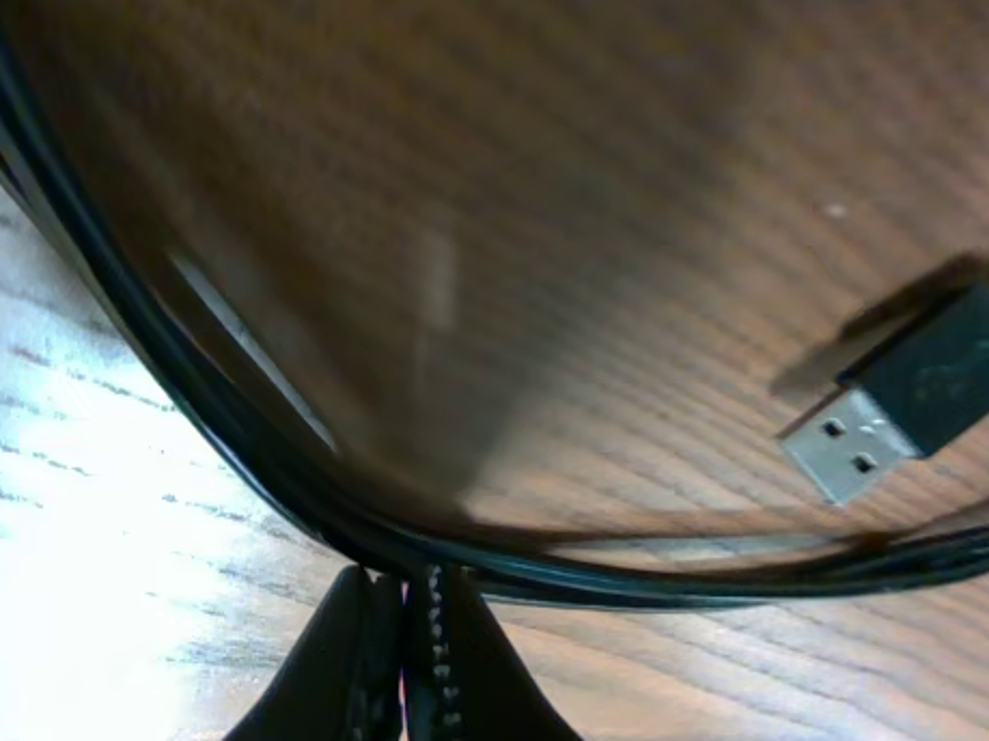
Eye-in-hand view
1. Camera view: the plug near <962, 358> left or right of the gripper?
right
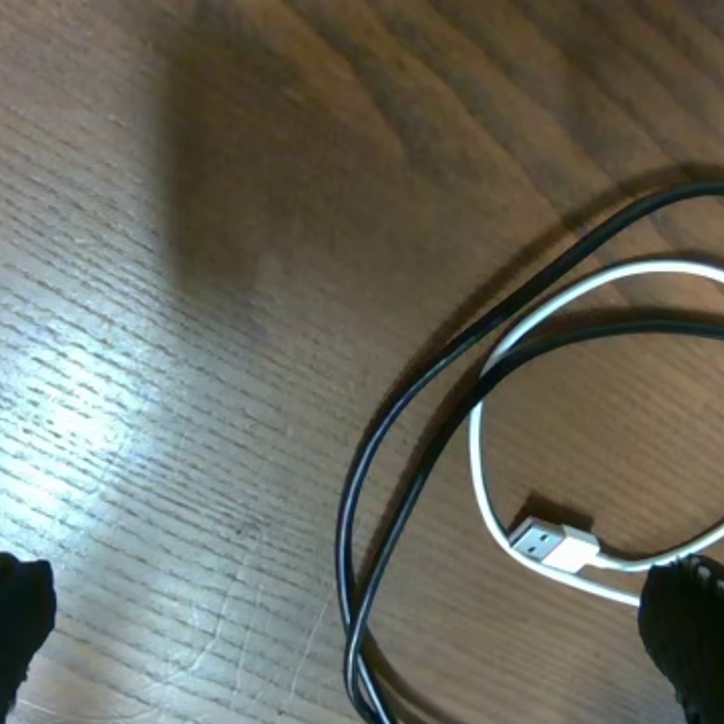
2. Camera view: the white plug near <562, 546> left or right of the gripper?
right
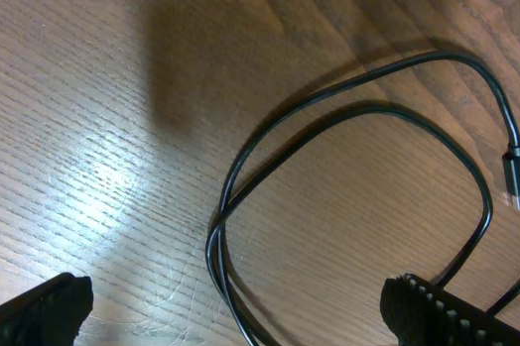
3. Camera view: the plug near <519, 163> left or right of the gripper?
right
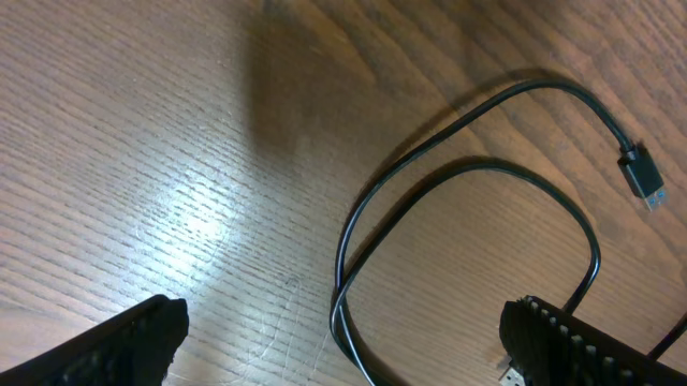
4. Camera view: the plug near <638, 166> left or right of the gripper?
right
